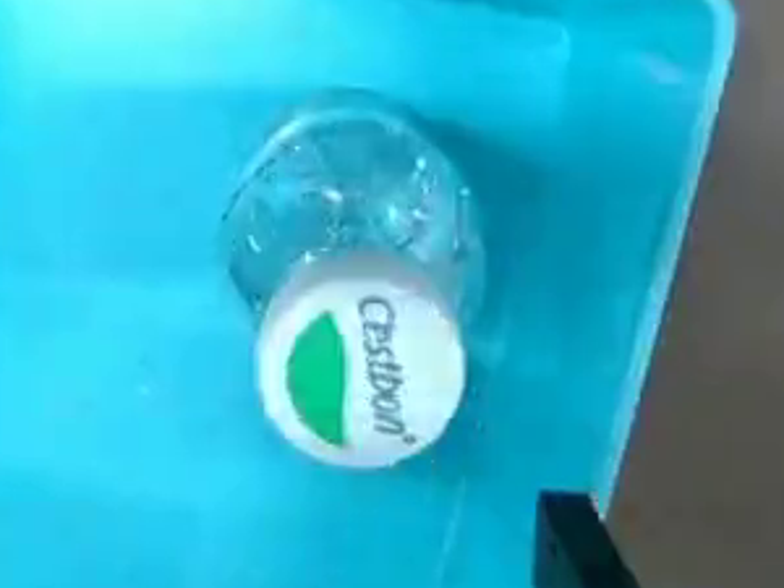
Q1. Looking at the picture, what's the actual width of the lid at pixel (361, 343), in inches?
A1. Best guess: 1.2 inches.

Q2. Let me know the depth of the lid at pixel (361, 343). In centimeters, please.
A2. I'd say 14.8 centimeters.

